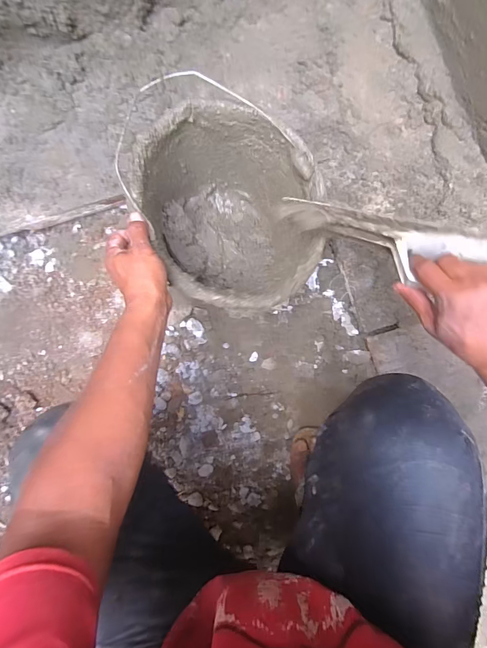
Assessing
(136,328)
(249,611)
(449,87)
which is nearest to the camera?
(249,611)

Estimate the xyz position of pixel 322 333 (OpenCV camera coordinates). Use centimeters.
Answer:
(15.4, 1.9, 71.1)

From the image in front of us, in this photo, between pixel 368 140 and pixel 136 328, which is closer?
pixel 136 328

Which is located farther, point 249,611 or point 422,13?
point 422,13

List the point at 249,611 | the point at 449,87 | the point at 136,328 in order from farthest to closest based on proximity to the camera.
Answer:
the point at 449,87, the point at 136,328, the point at 249,611

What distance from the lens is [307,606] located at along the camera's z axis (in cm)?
32.6

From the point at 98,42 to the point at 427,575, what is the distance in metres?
0.954

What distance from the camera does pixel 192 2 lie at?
0.684 m

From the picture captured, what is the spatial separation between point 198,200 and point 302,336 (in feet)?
1.104

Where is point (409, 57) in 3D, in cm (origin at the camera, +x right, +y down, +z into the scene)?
(30.3, -48.7, 66.1)

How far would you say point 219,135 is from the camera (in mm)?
581

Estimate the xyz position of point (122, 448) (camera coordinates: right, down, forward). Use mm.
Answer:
(-118, 121, 357)

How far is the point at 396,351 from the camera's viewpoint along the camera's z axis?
671mm

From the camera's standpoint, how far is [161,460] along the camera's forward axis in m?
0.750

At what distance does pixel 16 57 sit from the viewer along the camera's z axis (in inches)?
27.57

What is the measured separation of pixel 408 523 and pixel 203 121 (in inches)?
22.47

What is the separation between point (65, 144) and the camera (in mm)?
715

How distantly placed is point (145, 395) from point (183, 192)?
42.8 centimetres

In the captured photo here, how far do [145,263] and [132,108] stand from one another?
1.486ft

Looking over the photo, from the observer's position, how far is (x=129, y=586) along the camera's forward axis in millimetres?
402

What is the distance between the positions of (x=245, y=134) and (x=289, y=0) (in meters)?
0.351

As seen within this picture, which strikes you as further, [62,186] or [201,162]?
[62,186]

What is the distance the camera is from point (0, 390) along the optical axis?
75.3 cm
